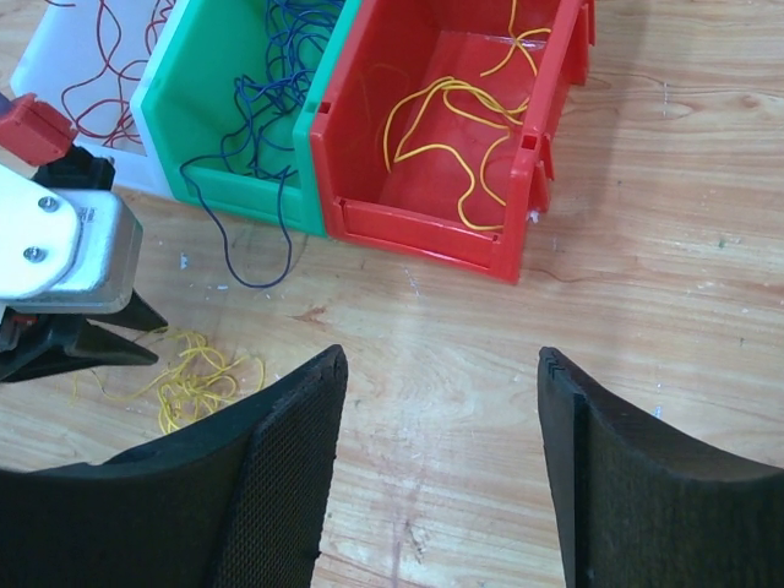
Q: Sighting down the gripper, is the red plastic bin at (420, 39) within 20 mm of that line?
a) No b) Yes
A: a)
Q: From the jaws, how far left or right is the green plastic bin at (214, 52)?
a) 158 mm to the right b) 158 mm to the left
A: b)
Q: Compute the depth of the red plastic bin at (420, 39) in camera coordinates.
a) 201 mm b) 118 mm c) 342 mm d) 69 mm
A: c)
